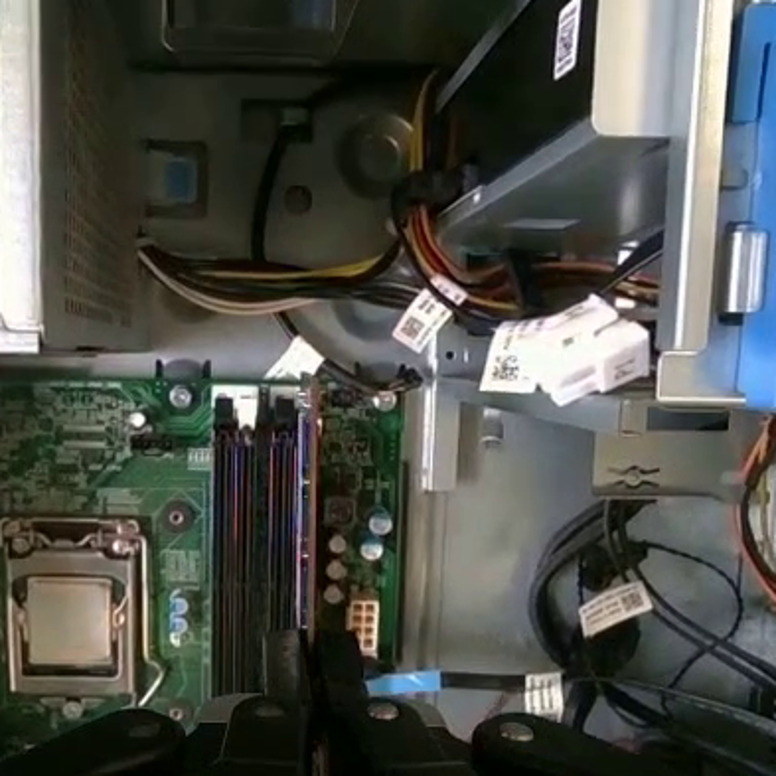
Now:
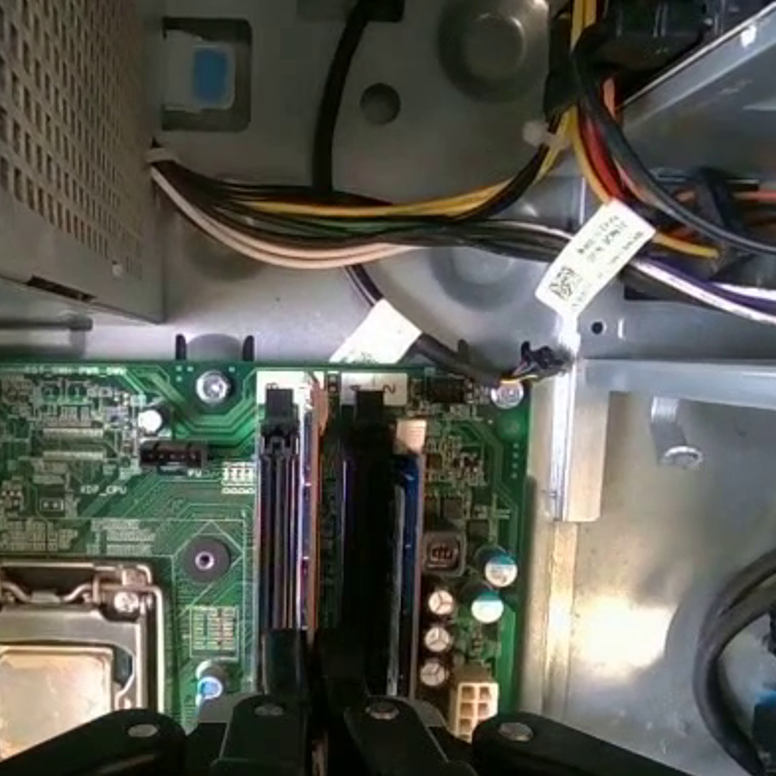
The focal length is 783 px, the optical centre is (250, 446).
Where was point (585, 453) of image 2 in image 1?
[443, 442]
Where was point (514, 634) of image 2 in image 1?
[397, 571]
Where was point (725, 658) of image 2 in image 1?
[549, 589]
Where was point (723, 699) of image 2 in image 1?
[551, 620]
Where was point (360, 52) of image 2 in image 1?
[283, 165]
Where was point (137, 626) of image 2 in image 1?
[128, 563]
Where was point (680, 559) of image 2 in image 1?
[518, 518]
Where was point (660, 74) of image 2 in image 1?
[449, 205]
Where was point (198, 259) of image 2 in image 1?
[170, 306]
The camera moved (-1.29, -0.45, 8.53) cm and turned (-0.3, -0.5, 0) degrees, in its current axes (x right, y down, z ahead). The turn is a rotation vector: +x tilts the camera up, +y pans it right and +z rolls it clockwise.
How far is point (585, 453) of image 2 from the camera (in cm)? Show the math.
Same point in image 1: (443, 442)
Lens distortion: small
Without the rotation = (443, 442) rotated by (0.3, 0.5, 0) degrees = (450, 438)
Disparity in x = 450 - 585 = -135 px
Pixels from centre = 450 - 250 = 200 px
Depth = (focal length * move right - pixels from centre * move ahead) / disparity = (783 * (-1.29) - 200 * 8.53) / (-135) = (-1010.07 - 1706) / (-135) = -2716.07 / (-135) = 20.1 cm
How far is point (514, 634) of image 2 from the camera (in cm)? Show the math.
Same point in image 1: (397, 571)
Lens distortion: small
Without the rotation = (397, 571) rotated by (0.3, 0.5, 0) degrees = (404, 567)
Disparity in x = 404 - 514 = -110 px
Pixels from centre = 404 - 250 = 154 px
Depth = (focal length * move right - pixels from centre * move ahead) / disparity = (783 * (-1.29) - 154 * 8.53) / (-110) = (-1010.07 - 1313.62) / (-110) = -2323.69 / (-110) = 21.1 cm
